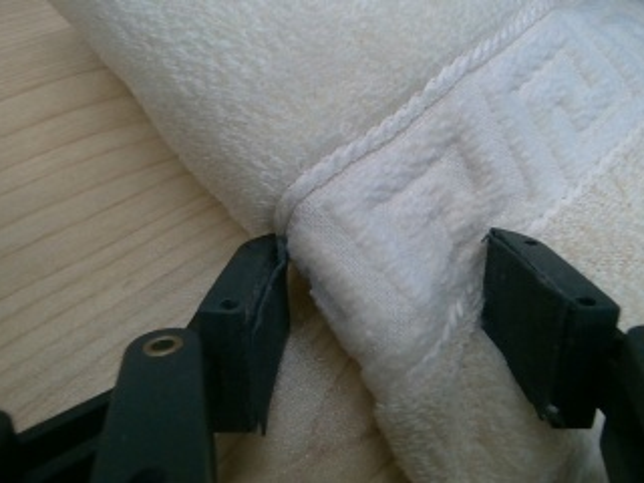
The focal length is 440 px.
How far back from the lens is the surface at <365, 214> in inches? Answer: About 3.6 in from the camera.
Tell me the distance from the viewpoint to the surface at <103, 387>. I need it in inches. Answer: 3.8 in from the camera.
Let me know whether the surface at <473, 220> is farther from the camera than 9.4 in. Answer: no
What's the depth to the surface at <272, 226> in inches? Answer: It's 3.8 in away.
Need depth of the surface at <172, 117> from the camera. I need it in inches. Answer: 3.9 in or so.
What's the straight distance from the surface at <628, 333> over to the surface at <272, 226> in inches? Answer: Best guess: 2.7 in.
